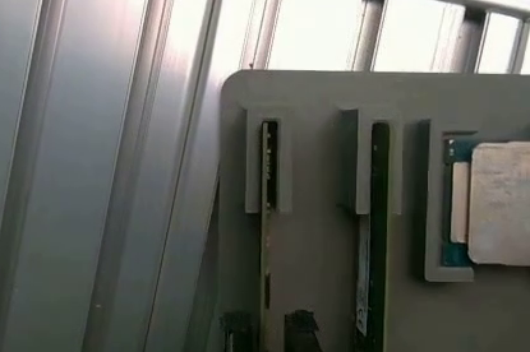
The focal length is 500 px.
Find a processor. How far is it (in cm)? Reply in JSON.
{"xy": [525, 202], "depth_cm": 17.3}
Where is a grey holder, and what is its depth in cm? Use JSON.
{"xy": [321, 259], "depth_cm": 18.7}
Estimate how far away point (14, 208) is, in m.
0.194
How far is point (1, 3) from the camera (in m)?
0.191
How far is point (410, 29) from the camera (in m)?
0.191
